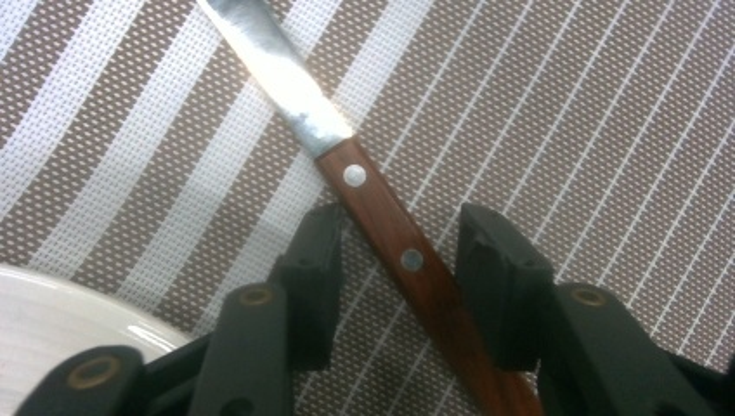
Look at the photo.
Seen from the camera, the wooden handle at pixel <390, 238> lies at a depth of 9.4 cm.
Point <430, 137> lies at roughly 11.7 cm from the camera.
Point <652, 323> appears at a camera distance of 12.7 cm.
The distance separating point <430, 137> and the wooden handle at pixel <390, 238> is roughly 3.9 cm.
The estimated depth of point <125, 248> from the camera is 10.8 cm.
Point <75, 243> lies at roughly 10.6 cm from the camera.
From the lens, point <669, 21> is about 12.3 cm away.
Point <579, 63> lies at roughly 12.1 cm from the camera.
